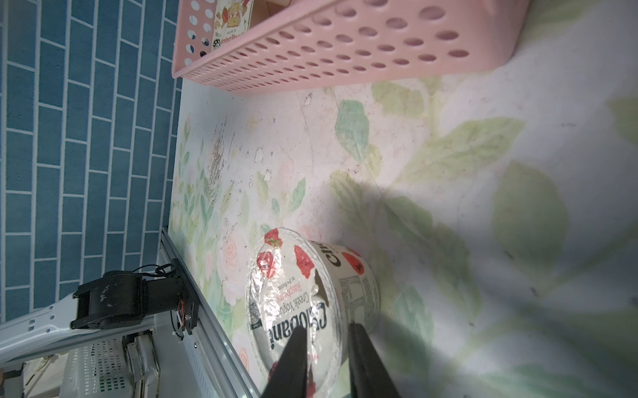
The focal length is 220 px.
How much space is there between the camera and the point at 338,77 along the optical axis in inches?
6.37

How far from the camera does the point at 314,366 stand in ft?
0.368

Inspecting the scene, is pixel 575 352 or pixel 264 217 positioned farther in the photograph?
pixel 264 217

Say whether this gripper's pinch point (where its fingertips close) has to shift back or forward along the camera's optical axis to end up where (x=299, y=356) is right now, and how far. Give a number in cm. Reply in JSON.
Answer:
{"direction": "back", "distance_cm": 2.0}

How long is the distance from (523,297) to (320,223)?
13.4cm

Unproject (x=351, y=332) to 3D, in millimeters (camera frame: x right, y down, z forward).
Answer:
(12, 46, 88)

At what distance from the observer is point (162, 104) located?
2.089 feet

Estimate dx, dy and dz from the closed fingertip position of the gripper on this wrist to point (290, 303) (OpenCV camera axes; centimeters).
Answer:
(-2.1, 0.6, 4.5)

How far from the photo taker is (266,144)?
269mm

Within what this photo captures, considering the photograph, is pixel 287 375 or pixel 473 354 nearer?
pixel 287 375

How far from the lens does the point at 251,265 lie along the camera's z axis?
0.162 metres

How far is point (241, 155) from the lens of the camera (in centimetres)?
31.9

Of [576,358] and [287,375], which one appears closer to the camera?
[287,375]

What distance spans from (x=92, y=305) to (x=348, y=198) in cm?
46.5

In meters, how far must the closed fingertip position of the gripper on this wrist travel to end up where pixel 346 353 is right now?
0.023

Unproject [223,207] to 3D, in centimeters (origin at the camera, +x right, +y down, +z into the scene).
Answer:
(-15.7, 0.3, 35.6)

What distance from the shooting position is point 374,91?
15.9 centimetres

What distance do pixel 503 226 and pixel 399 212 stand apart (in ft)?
0.170

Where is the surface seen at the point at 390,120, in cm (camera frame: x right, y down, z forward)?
(4.6, -5.3, 14.9)

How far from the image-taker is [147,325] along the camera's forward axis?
27.38 inches

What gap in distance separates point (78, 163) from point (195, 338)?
513 mm

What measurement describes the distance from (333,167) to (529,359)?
0.151m

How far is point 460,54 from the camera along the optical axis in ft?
0.333

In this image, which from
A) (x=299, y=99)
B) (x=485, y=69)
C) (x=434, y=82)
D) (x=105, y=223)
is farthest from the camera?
(x=105, y=223)

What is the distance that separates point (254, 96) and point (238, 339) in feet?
0.989

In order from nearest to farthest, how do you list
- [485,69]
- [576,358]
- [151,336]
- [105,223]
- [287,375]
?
[287,375], [576,358], [485,69], [105,223], [151,336]

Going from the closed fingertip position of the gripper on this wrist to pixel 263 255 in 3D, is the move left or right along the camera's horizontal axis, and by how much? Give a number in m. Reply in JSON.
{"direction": "left", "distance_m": 0.041}
